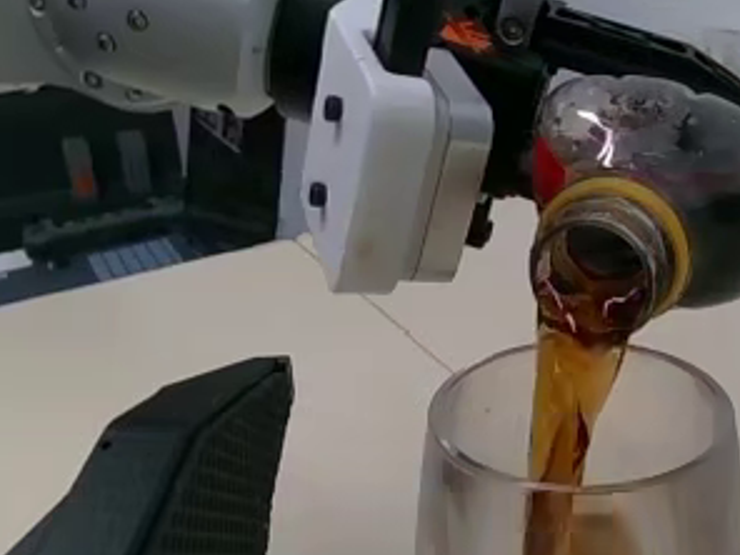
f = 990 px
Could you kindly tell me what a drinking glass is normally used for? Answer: It is normally used for holding a beverage so that someone can drink it.
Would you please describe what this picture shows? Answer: A robot arm is tipping a bottle so that a brown liquid pours into a clear glass above a pale tabletop.
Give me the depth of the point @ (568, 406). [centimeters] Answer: 18.0 centimeters from the camera.
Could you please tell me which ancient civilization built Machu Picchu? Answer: Machu Picchu was built by the Inca civilization.
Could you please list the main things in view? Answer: Robot arm, bottle, brown liquid, clear glass, black gripper finger, pale tabletop
